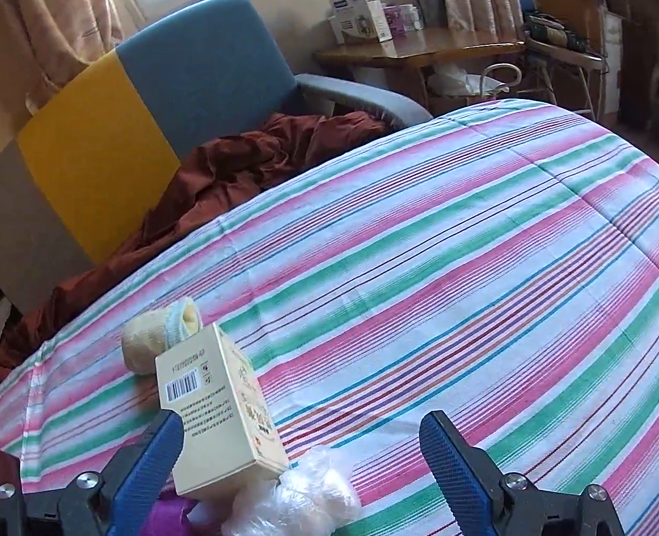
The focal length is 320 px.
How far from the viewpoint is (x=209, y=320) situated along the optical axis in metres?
0.264

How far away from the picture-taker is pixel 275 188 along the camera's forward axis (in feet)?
1.272

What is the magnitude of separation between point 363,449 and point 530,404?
0.340 feet

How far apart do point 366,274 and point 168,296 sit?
0.201 meters

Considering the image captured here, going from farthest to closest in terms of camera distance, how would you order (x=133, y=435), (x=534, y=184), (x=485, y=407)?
(x=534, y=184)
(x=133, y=435)
(x=485, y=407)

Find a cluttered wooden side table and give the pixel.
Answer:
(434, 53)

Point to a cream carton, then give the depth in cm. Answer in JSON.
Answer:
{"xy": [218, 417], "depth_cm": 14.5}

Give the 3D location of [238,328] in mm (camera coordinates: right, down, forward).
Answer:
(-73, 47, 249)

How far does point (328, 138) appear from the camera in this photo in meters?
0.512

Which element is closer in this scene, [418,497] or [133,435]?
[418,497]

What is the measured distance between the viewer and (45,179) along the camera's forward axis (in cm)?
61.0

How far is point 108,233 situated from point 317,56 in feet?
2.918

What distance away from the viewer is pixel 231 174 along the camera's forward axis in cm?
51.0

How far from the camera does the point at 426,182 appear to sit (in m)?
0.314

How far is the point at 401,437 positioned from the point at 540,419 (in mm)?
85

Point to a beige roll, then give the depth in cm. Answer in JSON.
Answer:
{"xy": [159, 334], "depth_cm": 21.6}

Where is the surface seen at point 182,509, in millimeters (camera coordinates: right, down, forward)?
(-81, 132, 129)

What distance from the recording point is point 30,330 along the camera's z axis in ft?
1.269

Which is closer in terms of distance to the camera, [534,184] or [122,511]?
[122,511]

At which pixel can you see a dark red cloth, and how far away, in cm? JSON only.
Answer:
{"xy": [249, 163], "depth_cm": 52.0}

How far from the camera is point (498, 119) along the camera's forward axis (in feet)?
1.243
